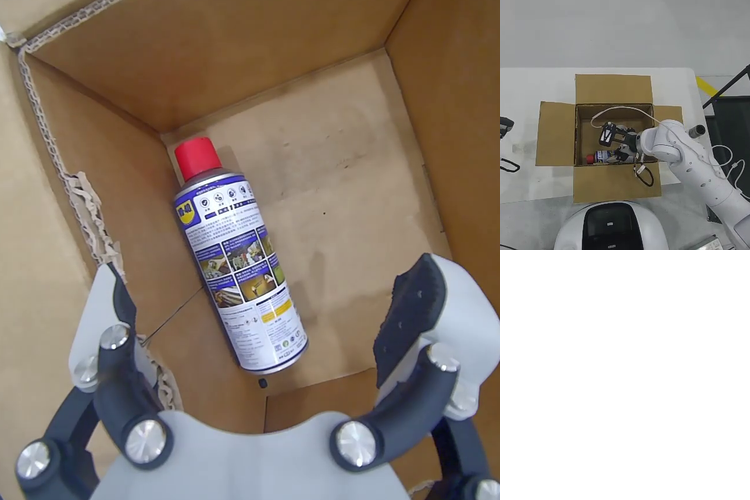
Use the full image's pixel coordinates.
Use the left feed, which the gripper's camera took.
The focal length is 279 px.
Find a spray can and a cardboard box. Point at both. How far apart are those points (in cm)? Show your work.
Spray can: at (237, 269), depth ~ 20.6 cm
Cardboard box: at (490, 127), depth ~ 15.7 cm
Gap in the image plane ~ 18.0 cm
Depth gap = 20.6 - 15.7 = 4.9 cm
Straight-line distance = sqrt(gap in the image plane**2 + depth gap**2) = sqrt(18.0**2 + 4.9**2) = 18.7 cm
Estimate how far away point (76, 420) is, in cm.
7.3
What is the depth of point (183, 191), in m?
0.205
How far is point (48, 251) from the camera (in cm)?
11.8
